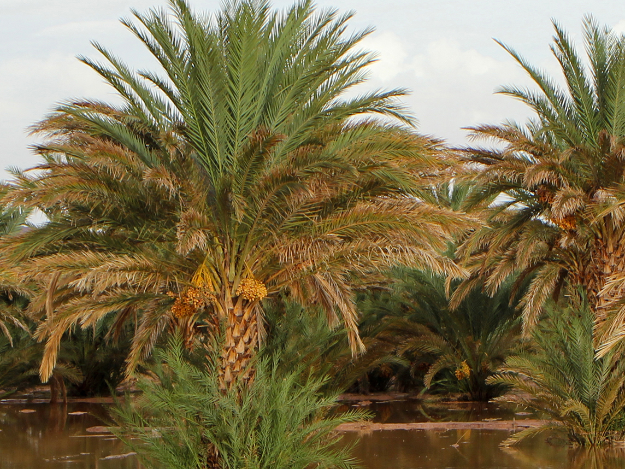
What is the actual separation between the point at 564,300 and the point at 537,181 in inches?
145

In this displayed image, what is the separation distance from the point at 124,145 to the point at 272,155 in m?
2.35

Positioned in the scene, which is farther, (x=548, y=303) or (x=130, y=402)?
(x=548, y=303)

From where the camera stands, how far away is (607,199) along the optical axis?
74.4 ft

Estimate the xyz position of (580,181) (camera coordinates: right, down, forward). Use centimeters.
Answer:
(422, -84, 2330)

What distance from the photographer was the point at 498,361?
3138 centimetres

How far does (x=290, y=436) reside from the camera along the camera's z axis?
15471 mm

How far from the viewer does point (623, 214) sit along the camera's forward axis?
22.5 meters

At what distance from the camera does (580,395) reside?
2079cm

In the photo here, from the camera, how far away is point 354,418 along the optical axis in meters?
16.8

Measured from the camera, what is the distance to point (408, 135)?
55.4 ft

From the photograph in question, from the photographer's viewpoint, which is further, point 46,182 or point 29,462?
point 29,462

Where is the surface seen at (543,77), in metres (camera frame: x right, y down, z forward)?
(3.71, -2.51, 23.83)

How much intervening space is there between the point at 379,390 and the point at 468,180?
984cm

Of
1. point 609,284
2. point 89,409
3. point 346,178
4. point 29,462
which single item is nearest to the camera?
point 609,284

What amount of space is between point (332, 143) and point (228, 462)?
12.3 ft

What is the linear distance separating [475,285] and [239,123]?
585 inches

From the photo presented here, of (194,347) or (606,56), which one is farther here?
(606,56)

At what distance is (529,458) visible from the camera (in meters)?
20.1

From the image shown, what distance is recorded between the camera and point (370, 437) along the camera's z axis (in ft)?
78.9

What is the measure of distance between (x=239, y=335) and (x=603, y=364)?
602 centimetres

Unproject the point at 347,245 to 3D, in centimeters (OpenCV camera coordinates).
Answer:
(40, 12, 1669)

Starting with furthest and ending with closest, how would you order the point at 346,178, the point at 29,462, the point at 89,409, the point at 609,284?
the point at 89,409 → the point at 29,462 → the point at 346,178 → the point at 609,284
